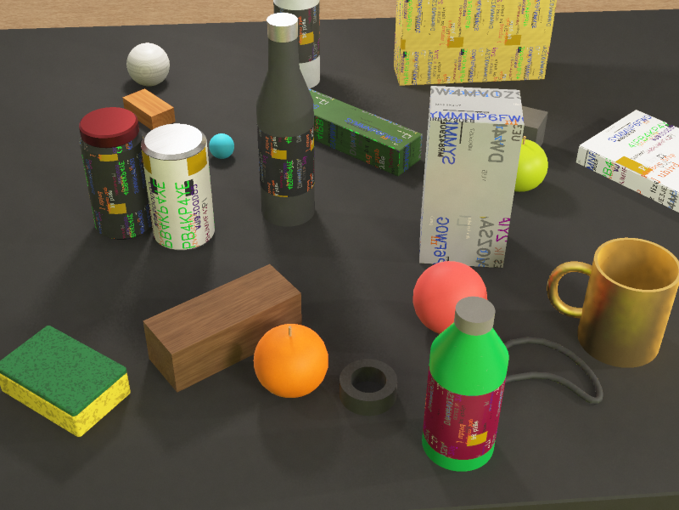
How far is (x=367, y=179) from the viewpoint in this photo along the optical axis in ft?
3.72

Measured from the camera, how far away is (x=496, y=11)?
4.119 ft

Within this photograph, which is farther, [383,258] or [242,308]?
[383,258]

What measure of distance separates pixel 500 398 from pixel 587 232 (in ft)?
1.16

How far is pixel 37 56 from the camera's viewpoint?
1.37 meters

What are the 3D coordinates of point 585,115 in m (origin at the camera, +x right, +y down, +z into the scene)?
(0.321, -0.182, 1.253)

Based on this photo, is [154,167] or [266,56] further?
[266,56]

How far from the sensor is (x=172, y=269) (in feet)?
3.29

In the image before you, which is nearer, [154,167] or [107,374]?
[107,374]

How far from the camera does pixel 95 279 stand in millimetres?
988

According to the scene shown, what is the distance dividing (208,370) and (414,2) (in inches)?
23.62

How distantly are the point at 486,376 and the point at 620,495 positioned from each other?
6.42 inches

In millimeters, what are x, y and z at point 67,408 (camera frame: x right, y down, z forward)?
(-229, 129, 807)

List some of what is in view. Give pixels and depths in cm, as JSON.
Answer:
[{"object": "sponge", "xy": [64, 380], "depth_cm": 83.2}, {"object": "can", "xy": [178, 186], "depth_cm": 96.9}]

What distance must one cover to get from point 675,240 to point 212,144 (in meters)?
0.54

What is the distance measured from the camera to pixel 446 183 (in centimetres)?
94.6

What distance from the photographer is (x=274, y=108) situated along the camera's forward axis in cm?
97.2

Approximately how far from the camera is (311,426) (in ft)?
2.75
